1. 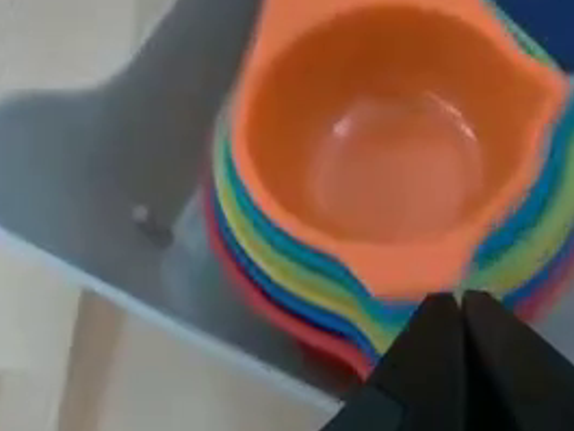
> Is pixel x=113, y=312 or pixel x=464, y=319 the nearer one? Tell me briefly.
Pixel x=464, y=319, it seems.
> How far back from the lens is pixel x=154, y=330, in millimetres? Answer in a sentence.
It's 205 mm away.
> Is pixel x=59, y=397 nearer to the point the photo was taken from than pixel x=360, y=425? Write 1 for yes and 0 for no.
0
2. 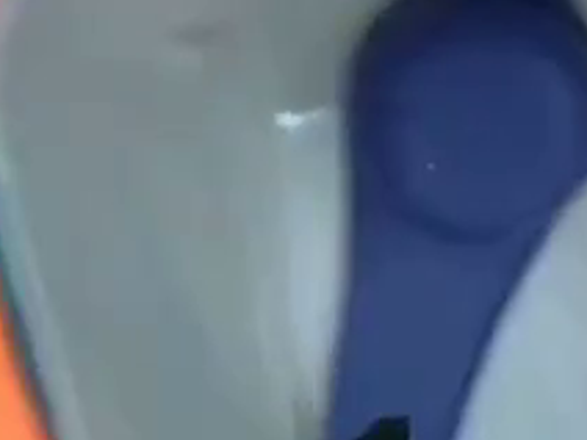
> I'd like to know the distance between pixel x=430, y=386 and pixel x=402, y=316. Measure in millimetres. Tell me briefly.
19 mm or so.
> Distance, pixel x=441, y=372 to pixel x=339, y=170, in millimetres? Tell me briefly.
Around 50 mm.
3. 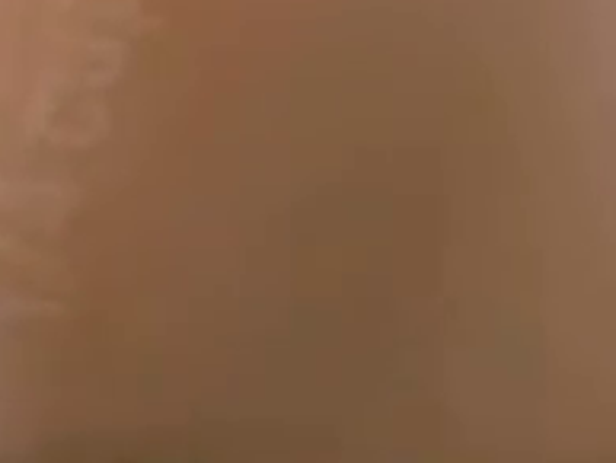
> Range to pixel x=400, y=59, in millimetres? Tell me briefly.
Around 63 mm.
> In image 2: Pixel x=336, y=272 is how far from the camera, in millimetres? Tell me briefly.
Looks like 198 mm.
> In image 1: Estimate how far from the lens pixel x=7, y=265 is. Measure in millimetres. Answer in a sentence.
It's about 224 mm away.
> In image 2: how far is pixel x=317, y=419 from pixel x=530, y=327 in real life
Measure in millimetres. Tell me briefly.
About 55 mm apart.
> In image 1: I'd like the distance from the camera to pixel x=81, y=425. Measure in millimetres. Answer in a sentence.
Pixel x=81, y=425 sits about 199 mm away.
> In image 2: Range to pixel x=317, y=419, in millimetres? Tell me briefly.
211 mm or so.
